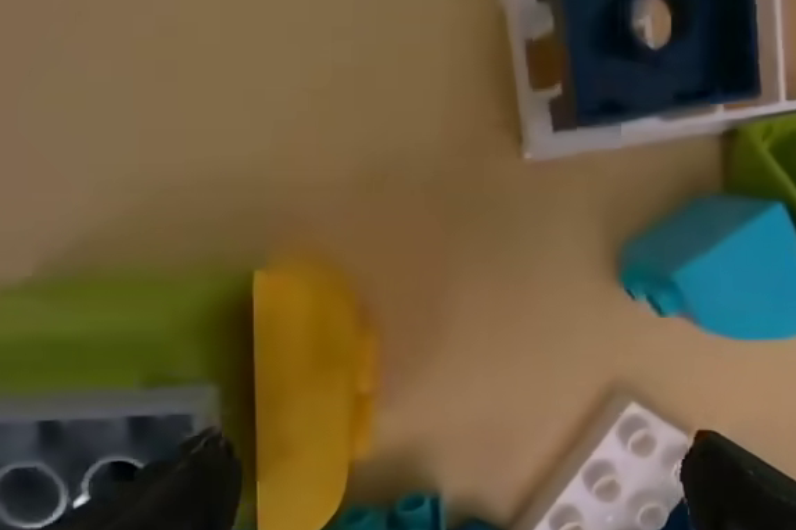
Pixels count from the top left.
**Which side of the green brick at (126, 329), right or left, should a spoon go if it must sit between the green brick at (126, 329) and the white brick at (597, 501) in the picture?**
Right

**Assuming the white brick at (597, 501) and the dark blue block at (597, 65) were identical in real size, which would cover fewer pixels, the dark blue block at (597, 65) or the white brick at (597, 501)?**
The white brick

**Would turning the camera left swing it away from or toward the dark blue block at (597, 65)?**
Away from

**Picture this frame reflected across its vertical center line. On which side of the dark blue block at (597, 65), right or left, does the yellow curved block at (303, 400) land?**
Right

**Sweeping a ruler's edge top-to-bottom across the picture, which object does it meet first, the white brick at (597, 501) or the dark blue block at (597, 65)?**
The dark blue block

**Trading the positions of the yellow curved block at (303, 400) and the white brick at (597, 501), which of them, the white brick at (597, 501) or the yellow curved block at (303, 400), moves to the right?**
The yellow curved block

